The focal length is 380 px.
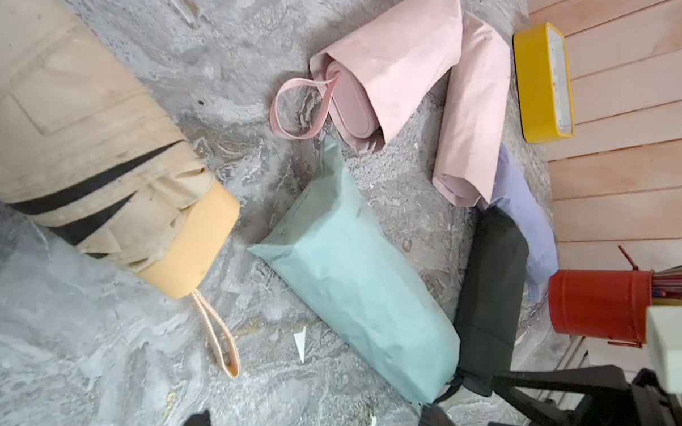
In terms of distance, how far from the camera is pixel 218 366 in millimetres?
194

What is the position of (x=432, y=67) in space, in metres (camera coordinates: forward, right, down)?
(0.291, 0.067, -0.102)

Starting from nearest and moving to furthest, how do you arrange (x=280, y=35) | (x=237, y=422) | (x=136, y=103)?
(x=136, y=103), (x=237, y=422), (x=280, y=35)

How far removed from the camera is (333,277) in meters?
0.21

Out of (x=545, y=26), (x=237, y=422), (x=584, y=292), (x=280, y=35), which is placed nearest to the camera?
(x=237, y=422)

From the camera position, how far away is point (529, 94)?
530mm

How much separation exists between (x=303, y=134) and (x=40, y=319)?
0.16m

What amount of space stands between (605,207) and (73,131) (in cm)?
74.5

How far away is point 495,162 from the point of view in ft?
1.20

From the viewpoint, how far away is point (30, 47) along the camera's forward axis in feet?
0.36

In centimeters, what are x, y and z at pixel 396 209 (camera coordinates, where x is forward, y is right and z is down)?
(31.7, 4.4, -0.2)

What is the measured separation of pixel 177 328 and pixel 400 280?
0.13 m

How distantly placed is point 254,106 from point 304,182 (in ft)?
0.18

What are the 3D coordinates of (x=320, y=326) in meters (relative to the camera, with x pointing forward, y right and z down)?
(0.247, -0.015, 0.069)

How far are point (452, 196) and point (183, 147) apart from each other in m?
0.28

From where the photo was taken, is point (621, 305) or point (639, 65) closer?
point (621, 305)

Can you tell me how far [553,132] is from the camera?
523 millimetres

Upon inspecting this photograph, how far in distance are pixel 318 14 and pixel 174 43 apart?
11.5 centimetres

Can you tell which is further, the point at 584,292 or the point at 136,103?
the point at 584,292

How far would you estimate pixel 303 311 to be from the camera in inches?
9.38

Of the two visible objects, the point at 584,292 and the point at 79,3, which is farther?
the point at 584,292

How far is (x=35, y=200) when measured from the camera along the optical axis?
0.390ft

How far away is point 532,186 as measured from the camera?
1.826 feet
